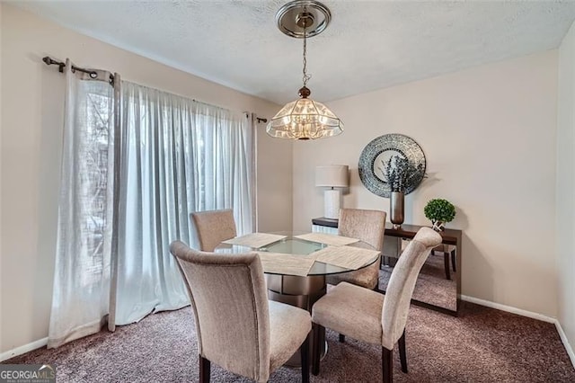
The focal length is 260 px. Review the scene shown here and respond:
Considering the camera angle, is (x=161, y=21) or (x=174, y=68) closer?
(x=161, y=21)

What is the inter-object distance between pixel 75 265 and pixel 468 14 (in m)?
3.52

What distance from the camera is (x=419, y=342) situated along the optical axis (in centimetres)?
208

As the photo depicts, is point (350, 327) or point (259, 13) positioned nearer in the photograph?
point (350, 327)

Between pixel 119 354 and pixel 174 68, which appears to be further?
pixel 174 68

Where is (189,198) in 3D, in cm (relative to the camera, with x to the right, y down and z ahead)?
(-107, 7, 286)

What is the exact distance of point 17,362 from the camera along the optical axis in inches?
71.8

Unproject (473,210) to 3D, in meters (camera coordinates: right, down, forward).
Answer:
(1.95, 0.20, 2.77)

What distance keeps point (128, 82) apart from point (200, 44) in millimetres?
753

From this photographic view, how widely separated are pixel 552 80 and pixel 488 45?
26.8 inches

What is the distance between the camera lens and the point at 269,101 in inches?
154

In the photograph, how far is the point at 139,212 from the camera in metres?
2.48

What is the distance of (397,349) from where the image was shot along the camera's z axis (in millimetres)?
2035

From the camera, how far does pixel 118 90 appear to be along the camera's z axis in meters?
2.29

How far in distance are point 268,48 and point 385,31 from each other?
100cm

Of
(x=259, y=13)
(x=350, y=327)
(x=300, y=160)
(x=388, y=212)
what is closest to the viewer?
(x=350, y=327)

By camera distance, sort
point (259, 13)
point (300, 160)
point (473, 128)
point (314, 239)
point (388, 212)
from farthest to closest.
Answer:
point (300, 160)
point (388, 212)
point (473, 128)
point (314, 239)
point (259, 13)

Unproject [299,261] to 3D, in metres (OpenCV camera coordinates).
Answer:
(0.08, 0.45, 1.69)

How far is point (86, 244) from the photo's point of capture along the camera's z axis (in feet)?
7.04

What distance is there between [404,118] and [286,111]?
77.6 inches

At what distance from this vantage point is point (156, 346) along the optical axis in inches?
80.0

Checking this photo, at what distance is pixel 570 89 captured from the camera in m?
2.03

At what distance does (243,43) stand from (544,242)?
3.26 meters
